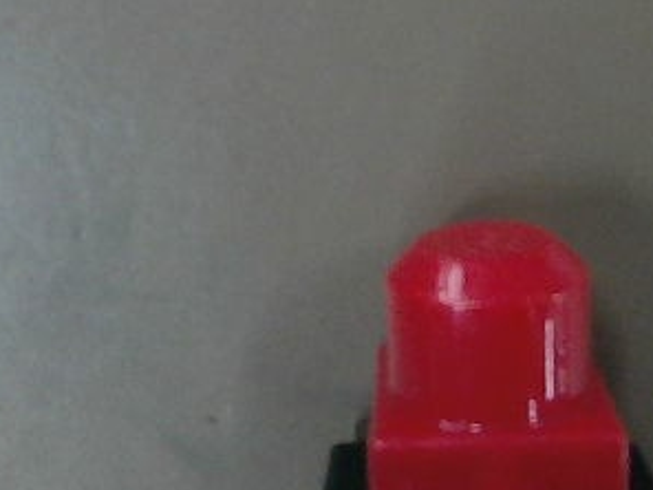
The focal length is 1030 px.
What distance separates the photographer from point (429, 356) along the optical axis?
0.418 feet

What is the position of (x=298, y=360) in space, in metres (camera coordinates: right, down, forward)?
(-0.004, 0.017, 0.156)

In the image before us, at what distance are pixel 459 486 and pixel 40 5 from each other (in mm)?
84

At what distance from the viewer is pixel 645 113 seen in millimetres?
140

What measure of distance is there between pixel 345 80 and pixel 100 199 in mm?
39

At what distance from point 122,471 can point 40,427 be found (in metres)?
0.01

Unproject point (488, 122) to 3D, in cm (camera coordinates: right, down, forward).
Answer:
(2.3, -1.7, 14.2)

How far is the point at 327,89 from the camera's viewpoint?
0.468 ft

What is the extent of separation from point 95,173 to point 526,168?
2.41 inches

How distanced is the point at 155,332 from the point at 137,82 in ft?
0.12

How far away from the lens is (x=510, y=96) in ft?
0.46

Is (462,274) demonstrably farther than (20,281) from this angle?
No

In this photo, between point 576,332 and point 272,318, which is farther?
point 272,318

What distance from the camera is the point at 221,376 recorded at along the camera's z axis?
0.518 ft

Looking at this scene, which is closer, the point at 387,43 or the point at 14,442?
the point at 387,43

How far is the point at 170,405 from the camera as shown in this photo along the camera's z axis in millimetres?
160

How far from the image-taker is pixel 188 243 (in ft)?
0.50

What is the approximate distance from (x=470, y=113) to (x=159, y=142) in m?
0.04

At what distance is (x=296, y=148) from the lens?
0.478 ft

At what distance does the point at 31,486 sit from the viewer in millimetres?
166

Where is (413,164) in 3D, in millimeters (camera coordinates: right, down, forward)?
(12, -11, 145)
